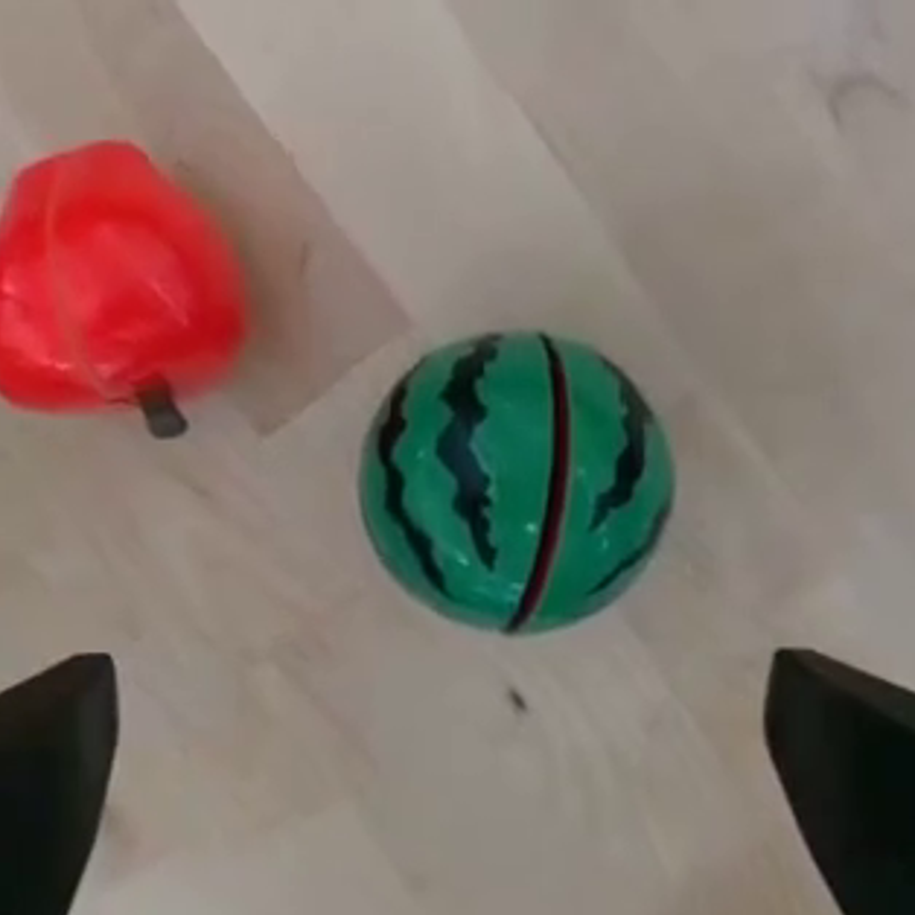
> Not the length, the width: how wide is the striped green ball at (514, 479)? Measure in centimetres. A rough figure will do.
6 centimeters
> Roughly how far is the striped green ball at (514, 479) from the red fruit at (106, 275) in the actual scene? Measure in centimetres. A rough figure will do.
9 centimeters
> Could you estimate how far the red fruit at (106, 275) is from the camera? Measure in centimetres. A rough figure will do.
18 centimeters
